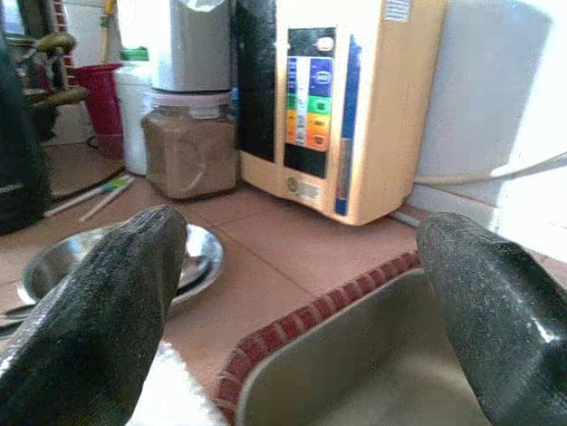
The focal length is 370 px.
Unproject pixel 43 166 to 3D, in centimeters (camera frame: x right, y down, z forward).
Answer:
(-29.3, -5.7, 43.4)

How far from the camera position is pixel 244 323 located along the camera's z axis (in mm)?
294

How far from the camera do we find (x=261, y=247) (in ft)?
1.323

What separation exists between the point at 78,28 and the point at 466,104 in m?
0.749

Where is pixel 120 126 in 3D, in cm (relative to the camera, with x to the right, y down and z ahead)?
(-29.9, -15.9, 65.6)

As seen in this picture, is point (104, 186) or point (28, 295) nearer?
point (28, 295)

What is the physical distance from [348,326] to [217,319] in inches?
4.89

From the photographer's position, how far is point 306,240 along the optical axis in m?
0.421

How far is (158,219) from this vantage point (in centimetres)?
8.7

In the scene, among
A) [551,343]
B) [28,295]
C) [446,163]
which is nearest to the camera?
[551,343]

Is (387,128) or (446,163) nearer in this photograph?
(387,128)

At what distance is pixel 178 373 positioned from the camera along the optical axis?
209mm

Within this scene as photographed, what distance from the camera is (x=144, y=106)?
1.598ft

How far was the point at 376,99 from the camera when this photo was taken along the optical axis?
0.360m

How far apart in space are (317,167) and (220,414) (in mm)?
292

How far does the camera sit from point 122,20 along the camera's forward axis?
1.788ft

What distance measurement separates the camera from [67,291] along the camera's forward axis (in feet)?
0.201

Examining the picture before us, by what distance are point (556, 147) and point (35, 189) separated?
589 mm

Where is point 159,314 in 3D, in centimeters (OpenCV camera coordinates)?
(-2.7, 2.2, 8.0)

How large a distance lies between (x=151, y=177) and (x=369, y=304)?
14.25 inches

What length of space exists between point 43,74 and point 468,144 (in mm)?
641

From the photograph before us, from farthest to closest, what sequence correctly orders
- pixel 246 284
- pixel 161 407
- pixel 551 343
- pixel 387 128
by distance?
pixel 387 128
pixel 246 284
pixel 161 407
pixel 551 343

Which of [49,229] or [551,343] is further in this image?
[49,229]
